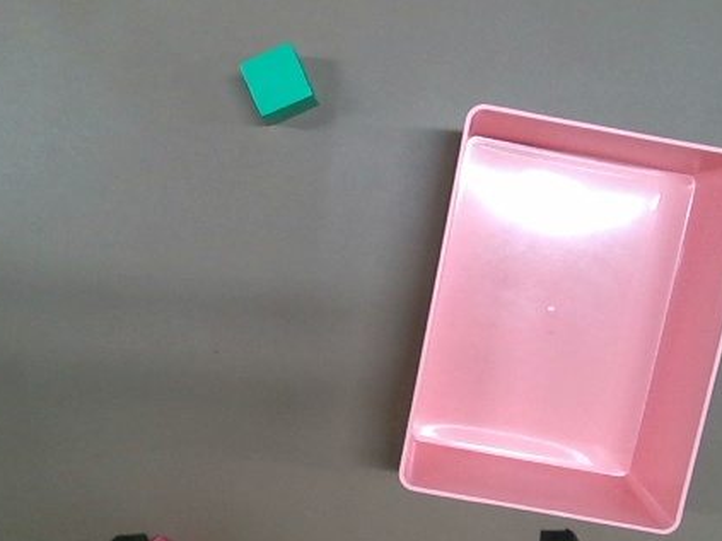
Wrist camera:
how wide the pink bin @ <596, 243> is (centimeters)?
About 25 cm.
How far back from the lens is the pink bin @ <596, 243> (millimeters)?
About 623 mm.
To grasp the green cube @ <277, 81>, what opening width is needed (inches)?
About 2 in.
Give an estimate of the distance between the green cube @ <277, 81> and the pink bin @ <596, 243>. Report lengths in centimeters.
About 33 cm.
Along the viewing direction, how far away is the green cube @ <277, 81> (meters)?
About 0.56 m.
